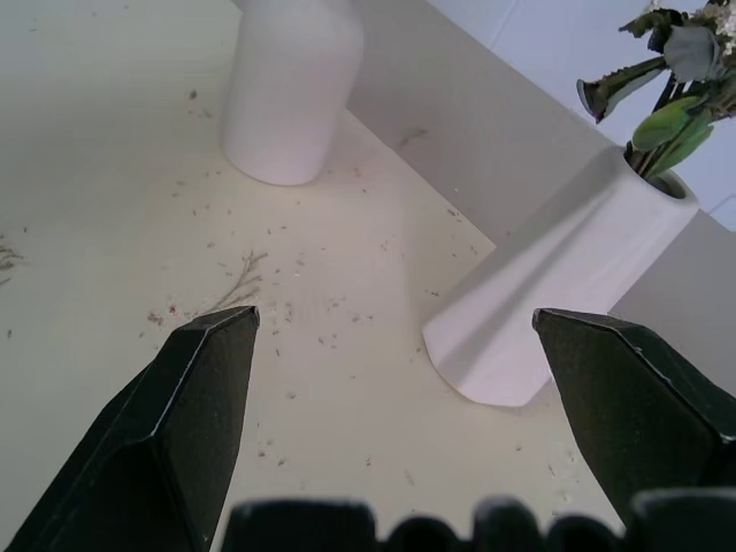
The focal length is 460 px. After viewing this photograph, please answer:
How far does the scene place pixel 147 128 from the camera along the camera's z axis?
309 millimetres

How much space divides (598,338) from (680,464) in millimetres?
23

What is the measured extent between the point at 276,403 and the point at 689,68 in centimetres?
20.5

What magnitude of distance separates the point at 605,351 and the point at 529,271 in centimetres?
13.4

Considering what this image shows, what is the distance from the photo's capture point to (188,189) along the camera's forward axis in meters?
0.287

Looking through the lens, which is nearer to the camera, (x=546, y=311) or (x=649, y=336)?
(x=649, y=336)

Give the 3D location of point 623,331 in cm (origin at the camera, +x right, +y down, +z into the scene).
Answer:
(4.4, 1.0, 7.6)

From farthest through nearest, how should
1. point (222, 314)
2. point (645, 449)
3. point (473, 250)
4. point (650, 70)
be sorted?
point (473, 250), point (650, 70), point (222, 314), point (645, 449)

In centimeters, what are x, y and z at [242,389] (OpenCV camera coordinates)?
(-2.5, 2.3, 9.3)

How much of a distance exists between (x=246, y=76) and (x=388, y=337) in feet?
0.586

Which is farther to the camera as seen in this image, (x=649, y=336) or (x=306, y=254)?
(x=306, y=254)

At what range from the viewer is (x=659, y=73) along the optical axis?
0.150 metres

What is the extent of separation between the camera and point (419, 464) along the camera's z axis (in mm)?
222

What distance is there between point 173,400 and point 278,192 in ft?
0.879

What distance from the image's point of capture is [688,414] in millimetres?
62

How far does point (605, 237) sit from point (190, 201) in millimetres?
229

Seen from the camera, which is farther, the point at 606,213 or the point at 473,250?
the point at 473,250

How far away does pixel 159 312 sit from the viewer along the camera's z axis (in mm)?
224

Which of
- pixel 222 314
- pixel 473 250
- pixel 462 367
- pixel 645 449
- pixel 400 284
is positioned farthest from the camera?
pixel 473 250

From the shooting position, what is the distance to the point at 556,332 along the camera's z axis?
0.097m

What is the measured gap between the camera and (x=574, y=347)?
9.0 centimetres

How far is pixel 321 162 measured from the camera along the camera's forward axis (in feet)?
1.076

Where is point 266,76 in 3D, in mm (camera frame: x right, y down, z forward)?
(-57, -117, 266)
